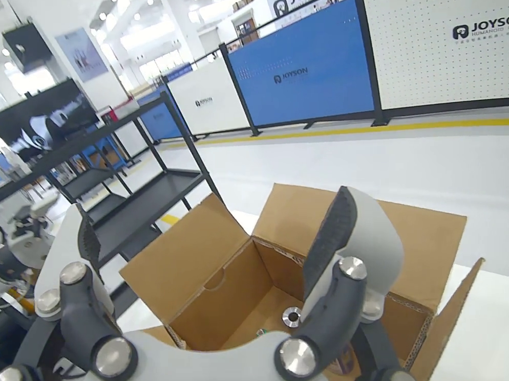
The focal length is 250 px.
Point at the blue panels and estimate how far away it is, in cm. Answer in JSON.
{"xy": [302, 66], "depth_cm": 244.7}
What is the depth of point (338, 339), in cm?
6.2
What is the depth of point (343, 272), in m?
0.07
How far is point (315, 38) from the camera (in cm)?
221.0
